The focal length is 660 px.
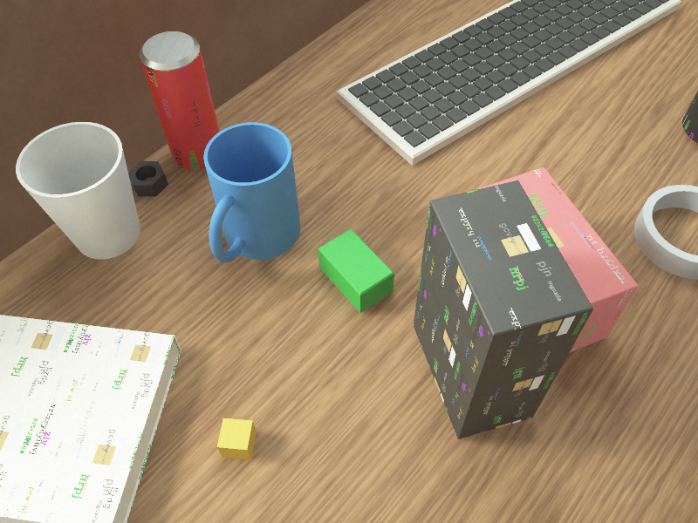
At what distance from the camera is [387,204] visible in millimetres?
646

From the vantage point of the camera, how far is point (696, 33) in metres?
0.795

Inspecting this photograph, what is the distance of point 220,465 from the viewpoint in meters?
0.500

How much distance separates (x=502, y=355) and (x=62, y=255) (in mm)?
425

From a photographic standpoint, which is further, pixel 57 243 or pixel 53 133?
pixel 57 243

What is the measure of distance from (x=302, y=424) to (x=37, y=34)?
0.422m

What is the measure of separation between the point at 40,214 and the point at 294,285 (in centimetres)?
31.6

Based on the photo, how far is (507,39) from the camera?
0.766m

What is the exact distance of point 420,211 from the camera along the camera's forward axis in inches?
25.23

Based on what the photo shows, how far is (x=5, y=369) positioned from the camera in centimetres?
52.0

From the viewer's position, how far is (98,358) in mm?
524

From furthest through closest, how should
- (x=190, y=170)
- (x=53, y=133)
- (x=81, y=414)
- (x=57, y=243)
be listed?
1. (x=190, y=170)
2. (x=57, y=243)
3. (x=53, y=133)
4. (x=81, y=414)

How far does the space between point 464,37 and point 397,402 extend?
0.457 metres

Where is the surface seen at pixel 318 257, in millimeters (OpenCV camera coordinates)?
(-27, -4, 589)

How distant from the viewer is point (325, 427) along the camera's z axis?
0.516 meters

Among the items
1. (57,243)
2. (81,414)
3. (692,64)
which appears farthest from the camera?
(692,64)

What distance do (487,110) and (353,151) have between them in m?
0.150

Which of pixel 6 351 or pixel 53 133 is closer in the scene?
pixel 6 351

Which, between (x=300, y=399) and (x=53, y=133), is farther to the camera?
(x=53, y=133)

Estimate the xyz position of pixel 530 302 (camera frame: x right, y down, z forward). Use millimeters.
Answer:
(106, 24, 385)

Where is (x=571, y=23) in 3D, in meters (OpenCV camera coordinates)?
(0.264, -0.282, 0.781)

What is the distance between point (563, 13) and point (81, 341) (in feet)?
2.138

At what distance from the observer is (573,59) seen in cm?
74.8
